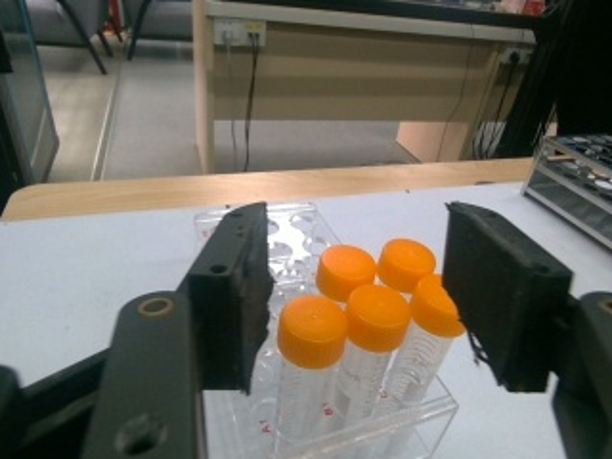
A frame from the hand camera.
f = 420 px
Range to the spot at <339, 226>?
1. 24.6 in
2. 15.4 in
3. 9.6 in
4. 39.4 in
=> 2
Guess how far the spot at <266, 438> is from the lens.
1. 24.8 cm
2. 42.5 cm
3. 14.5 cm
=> 3
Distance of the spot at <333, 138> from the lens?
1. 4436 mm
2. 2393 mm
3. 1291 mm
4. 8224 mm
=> 2
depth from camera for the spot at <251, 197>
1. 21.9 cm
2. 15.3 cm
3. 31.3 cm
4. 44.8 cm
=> 4
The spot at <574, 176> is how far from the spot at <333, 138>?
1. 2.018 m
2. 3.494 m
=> 1
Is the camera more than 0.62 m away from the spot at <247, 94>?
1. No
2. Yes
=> 2
